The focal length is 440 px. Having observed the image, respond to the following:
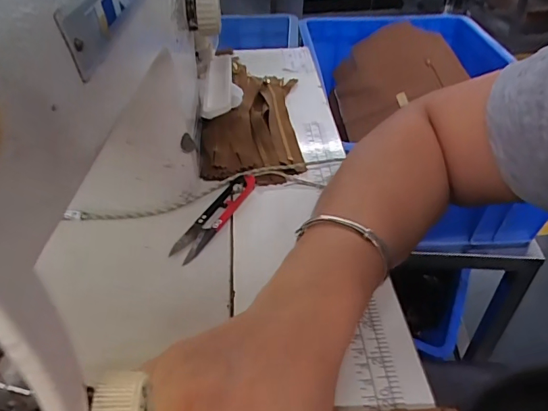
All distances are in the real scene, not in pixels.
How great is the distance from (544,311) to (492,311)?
14.83 inches

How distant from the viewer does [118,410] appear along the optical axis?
0.11 metres

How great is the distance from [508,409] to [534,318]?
0.78 m

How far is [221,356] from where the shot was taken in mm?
205

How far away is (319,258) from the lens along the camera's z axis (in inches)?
10.18

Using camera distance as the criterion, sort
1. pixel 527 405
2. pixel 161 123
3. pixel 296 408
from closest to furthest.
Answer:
pixel 296 408
pixel 161 123
pixel 527 405

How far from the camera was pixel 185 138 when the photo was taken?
34.4 cm

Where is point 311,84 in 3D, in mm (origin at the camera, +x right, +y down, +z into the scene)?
(47, -152, 560)

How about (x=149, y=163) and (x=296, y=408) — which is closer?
(x=296, y=408)

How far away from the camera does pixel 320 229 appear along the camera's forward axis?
0.911 feet

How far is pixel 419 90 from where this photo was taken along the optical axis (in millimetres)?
790

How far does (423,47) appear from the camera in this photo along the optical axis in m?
0.80

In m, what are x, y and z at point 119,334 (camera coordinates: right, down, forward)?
(-0.099, 0.083, 0.283)

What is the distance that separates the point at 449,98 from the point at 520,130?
0.242ft

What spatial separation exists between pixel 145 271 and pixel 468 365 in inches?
14.70

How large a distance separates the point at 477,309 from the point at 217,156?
0.67 m

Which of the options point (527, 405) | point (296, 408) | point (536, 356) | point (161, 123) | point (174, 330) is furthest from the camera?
point (536, 356)

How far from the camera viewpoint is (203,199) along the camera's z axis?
380mm

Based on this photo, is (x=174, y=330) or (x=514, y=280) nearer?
(x=174, y=330)

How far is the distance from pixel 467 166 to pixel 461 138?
2.1 cm

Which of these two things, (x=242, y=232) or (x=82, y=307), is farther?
(x=242, y=232)

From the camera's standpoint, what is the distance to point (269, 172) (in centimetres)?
40.0

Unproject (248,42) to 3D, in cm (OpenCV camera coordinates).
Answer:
(-6.3, -40.1, 109.0)
